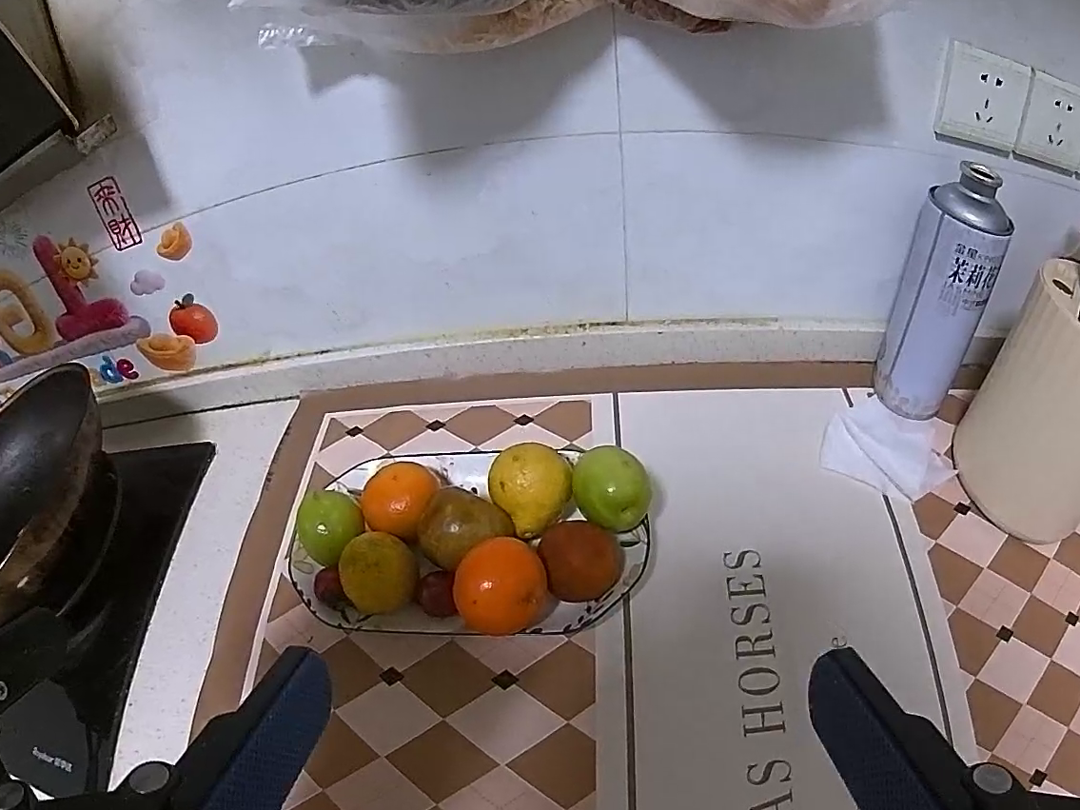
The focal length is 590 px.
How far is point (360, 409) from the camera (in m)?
0.561
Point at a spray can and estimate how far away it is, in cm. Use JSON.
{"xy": [944, 296], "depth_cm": 39.0}
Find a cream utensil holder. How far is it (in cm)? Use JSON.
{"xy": [1058, 439], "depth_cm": 32.6}
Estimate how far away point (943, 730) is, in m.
0.322
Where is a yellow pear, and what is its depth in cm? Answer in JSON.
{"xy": [530, 488], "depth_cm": 40.7}
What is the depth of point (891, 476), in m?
0.447
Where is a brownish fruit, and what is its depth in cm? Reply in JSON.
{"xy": [465, 526], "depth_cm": 38.3}
